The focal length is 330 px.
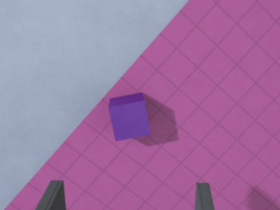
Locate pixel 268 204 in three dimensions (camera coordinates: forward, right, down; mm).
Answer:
(259, 102, 79)

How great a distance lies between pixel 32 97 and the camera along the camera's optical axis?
23.0 centimetres

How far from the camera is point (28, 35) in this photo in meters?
0.219

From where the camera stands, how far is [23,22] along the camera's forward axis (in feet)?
0.710

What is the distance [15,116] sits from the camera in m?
0.233

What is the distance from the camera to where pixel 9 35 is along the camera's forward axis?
8.60 inches

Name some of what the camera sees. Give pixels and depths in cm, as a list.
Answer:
- block (129, 116): 21.0 cm

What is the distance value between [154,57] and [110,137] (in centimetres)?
6.4

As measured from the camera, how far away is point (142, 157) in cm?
24.3

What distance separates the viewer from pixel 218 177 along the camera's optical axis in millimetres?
251

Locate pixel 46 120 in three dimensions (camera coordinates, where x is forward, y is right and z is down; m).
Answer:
(0.235, -0.064, 0.010)

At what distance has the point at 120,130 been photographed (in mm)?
212
